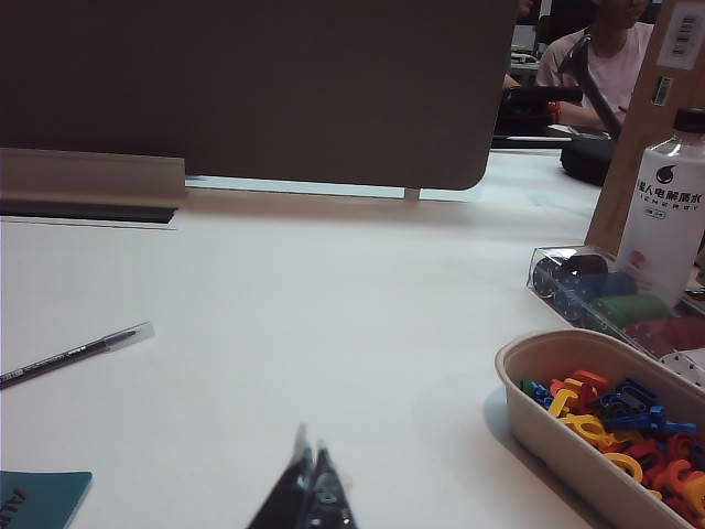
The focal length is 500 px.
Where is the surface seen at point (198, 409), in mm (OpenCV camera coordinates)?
(-105, 96, 330)

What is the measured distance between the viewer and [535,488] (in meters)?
0.29

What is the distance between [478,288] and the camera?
0.52 metres

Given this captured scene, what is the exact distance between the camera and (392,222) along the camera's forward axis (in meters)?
0.67

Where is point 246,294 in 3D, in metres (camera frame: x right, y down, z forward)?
(-0.105, 0.030, 0.465)

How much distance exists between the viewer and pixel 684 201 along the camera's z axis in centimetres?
44.7

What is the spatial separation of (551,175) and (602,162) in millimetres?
89

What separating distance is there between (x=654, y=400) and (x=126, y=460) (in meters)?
0.33

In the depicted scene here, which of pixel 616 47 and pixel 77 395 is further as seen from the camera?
pixel 616 47

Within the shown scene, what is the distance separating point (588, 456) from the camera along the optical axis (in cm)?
26.4

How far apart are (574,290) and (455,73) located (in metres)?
0.35

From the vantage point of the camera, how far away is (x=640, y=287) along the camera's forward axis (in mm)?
473

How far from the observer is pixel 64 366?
35.7cm

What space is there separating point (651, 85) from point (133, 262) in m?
0.58

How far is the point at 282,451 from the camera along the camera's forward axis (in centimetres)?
30.4

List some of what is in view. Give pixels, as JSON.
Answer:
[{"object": "beige tray", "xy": [573, 423]}]

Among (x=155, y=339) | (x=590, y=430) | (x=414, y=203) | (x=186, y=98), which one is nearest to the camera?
(x=590, y=430)

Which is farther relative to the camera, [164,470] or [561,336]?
[561,336]
